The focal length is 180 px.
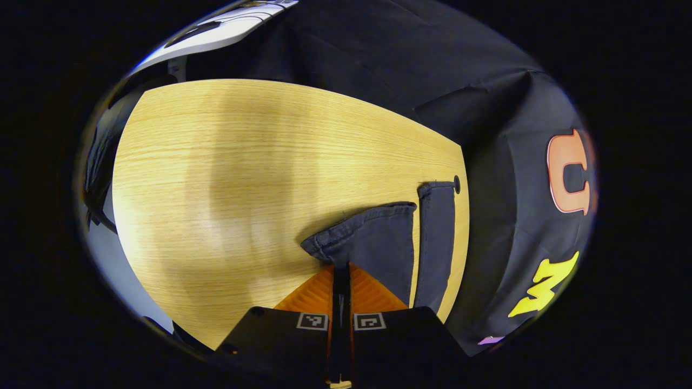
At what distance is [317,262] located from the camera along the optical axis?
0.499 ft

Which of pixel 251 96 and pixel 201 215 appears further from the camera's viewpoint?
pixel 251 96

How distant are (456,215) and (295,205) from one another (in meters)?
0.419

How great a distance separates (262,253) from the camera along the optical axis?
12.3 centimetres

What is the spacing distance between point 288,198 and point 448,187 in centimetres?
34.4

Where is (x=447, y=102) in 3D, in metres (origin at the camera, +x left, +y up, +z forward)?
(-0.394, 0.415, 0.482)

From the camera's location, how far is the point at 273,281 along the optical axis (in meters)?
0.125

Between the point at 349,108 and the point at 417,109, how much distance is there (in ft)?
1.818

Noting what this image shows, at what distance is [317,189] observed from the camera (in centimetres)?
15.7

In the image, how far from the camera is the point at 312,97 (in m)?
0.158

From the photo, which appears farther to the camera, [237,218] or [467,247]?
[467,247]

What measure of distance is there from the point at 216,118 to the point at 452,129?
27.41 inches

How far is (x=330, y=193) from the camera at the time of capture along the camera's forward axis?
16.6cm

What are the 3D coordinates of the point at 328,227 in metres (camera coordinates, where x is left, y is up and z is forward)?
(0.015, -0.030, 0.154)

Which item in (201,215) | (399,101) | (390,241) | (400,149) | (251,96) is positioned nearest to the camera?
(201,215)

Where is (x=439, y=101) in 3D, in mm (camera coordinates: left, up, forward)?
(-363, 423, 494)

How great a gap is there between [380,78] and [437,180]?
0.492 meters

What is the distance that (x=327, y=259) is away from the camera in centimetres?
15.3

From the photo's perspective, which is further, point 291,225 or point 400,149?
point 400,149

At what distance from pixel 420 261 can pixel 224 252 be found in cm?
28.3

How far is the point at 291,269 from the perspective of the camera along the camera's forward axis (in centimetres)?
13.6

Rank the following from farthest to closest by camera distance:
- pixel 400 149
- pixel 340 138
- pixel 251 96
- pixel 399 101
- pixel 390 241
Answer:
pixel 399 101
pixel 400 149
pixel 390 241
pixel 340 138
pixel 251 96

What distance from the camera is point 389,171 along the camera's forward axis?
0.729 feet
